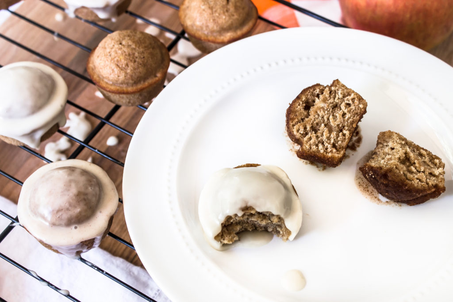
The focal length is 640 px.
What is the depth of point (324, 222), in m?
0.328
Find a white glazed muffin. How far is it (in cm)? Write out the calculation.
Location: (249, 204)
Opposite edges: (198, 209), (298, 199)
Apparent size = √((298 - 198)² + (209 - 199)²) = 100 px
Physical size ≈ 5.0 cm
Depth = focal length · physical size / apparent size = 640 · 5.0 / 100 = 32.0 cm
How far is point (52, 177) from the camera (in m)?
0.322
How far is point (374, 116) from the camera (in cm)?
35.0
